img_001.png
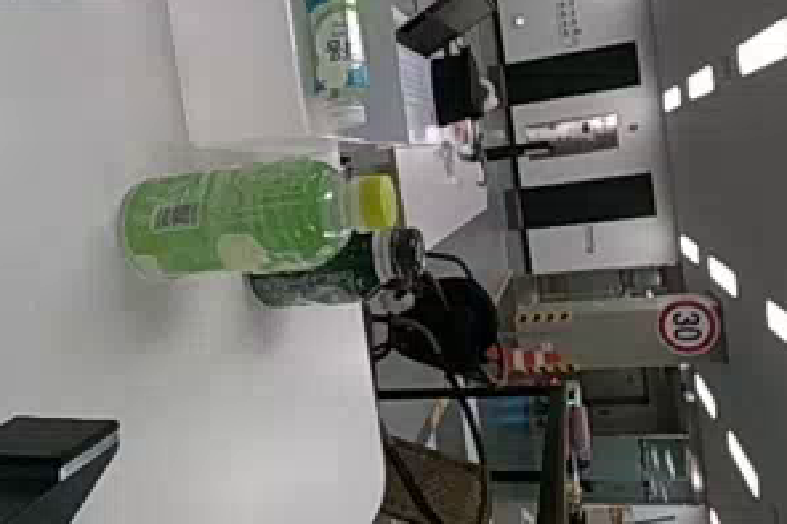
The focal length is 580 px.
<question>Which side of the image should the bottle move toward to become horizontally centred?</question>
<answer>right</answer>
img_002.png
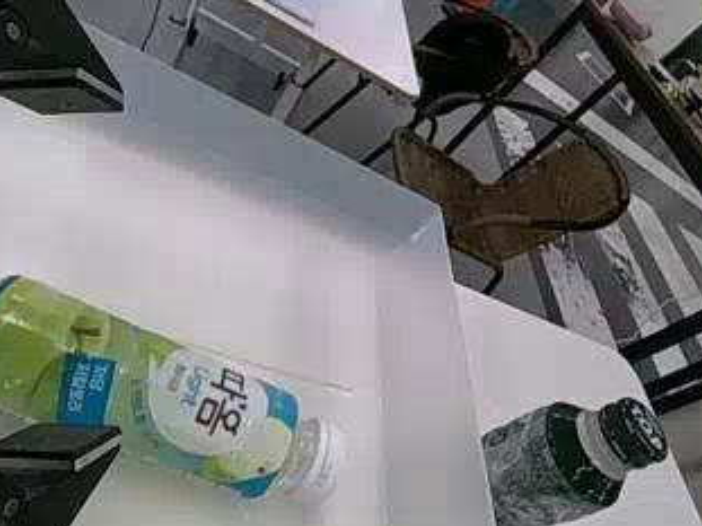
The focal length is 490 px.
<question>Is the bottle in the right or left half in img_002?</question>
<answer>right</answer>
